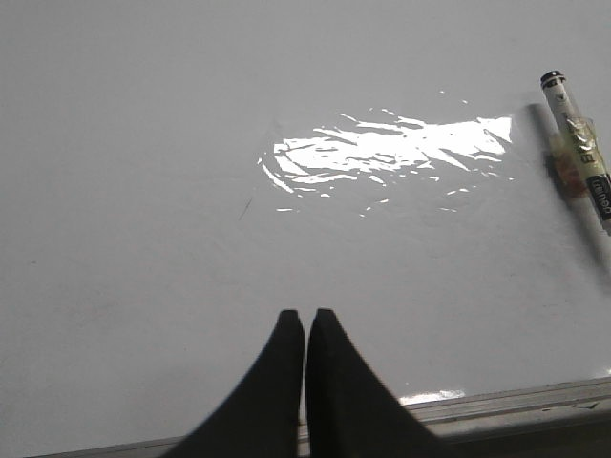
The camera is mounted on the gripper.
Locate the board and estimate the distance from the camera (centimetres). (190, 190), 29.6 cm
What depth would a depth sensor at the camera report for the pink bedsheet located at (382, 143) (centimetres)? not in frame
